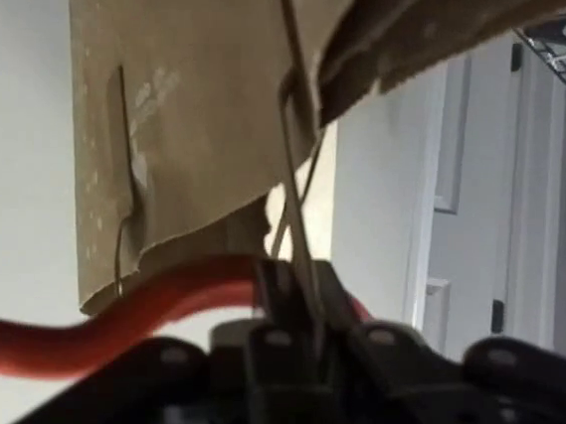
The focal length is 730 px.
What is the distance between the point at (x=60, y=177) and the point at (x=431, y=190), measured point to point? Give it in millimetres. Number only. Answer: 762
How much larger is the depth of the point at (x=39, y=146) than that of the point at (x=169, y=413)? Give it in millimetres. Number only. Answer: 415
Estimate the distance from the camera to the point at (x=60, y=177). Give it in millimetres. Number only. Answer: 545
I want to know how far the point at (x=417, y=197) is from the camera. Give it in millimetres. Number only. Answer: 1140
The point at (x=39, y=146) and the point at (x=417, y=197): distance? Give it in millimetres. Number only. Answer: 720
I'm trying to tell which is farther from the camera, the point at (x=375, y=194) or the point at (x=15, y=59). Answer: point at (x=375, y=194)
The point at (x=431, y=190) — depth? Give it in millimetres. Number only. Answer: 1195
